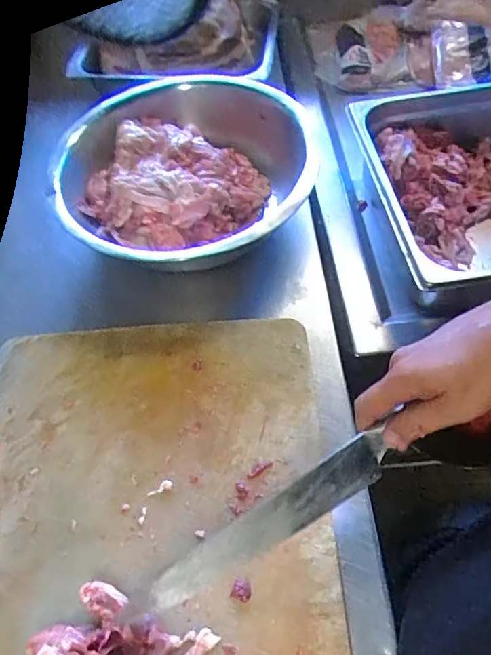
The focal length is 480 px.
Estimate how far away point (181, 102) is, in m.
0.580
